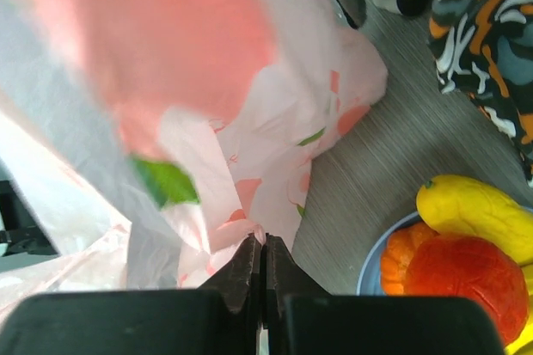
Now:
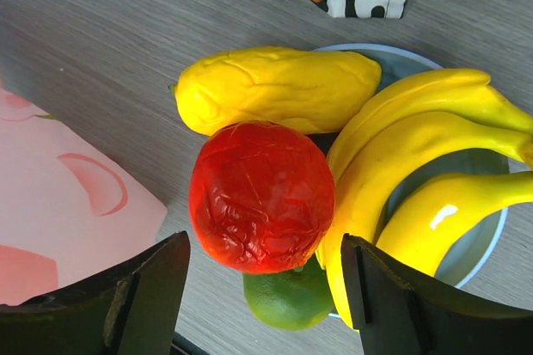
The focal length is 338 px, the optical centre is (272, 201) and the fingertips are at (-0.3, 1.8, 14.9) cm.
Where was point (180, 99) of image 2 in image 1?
[435, 195]
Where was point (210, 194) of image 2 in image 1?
[459, 281]
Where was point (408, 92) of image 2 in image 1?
out of view
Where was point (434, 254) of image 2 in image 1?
out of view
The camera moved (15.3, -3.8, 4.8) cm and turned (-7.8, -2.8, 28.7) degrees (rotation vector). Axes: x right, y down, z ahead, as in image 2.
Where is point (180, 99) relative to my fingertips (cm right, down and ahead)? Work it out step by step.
Same point in image 1: (435, 195)
Lens distortion: small
With the camera's turn undone = (435, 195) rotated by (7.8, 2.8, -28.7) degrees = (424, 63)
Shift in x = 424 - 180 = 244 px
Pixels from centre = 424 - 272 = 152 px
Depth = (focal length · move right - pixels from centre · move ahead) / shift = (338 · 15.3 - 152 · 4.8) / 244 = (5171.4 - 729.6) / 244 = 4441.8 / 244 = 18.2 cm
Right of the camera = (x - centre x) · depth / focal length = (180 - 272) · 18.2 / 338 = -5.0 cm
Down from the camera = (y - centre y) · depth / focal length = (99 - 201) · 18.2 / 338 = -5.5 cm
Offset = (right, down, depth) - fingertips = (-5.0, -5.5, 18.2) - (-0.3, 1.8, 14.9) = (-4.7, -7.3, 3.3) cm
Between the fingers? no
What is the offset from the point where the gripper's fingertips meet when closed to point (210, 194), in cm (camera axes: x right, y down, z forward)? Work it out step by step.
Same point in image 1: (459, 281)
Lens distortion: small
With the camera's turn undone = (459, 281) rotated by (7.8, 2.8, -28.7) degrees = (485, 132)
Shift in x = 485 - 210 = 275 px
Pixels from centre = 485 - 272 = 213 px
Depth = (focal length · move right - pixels from centre · move ahead) / shift = (338 · 15.3 - 213 · 4.8) / 275 = (5171.4 - 1022.4) / 275 = 4149 / 275 = 15.1 cm
Right of the camera = (x - centre x) · depth / focal length = (210 - 272) · 15.1 / 338 = -2.8 cm
Down from the camera = (y - centre y) · depth / focal length = (194 - 201) · 15.1 / 338 = -0.3 cm
Offset = (right, down, depth) - fingertips = (-2.8, -0.3, 15.1) - (-0.3, 1.8, 14.9) = (-2.5, -2.1, 0.2) cm
Between the fingers? no
